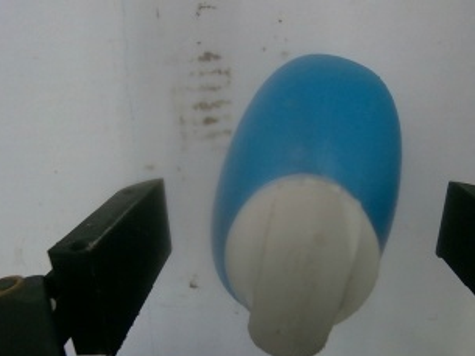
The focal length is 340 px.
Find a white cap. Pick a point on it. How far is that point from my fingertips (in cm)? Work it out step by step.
Where the fingertips would meet: at (298, 209), depth ≈ 11.4 cm
White cap: at (302, 244), depth ≈ 6.2 cm
Ahead = object depth - fingertip depth = 6.2 - 11.4 = -5.2 cm
Right of the fingertips ≈ -0.3 cm
Down from the fingertips ≈ 0.3 cm
Total distance = √(ahead² + right² + down²) = √((-5.2)² + (-0.3)² + 0.3²) = 5.2 cm
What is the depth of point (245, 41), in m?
0.239
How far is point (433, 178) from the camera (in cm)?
24.8
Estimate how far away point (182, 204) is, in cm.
26.6
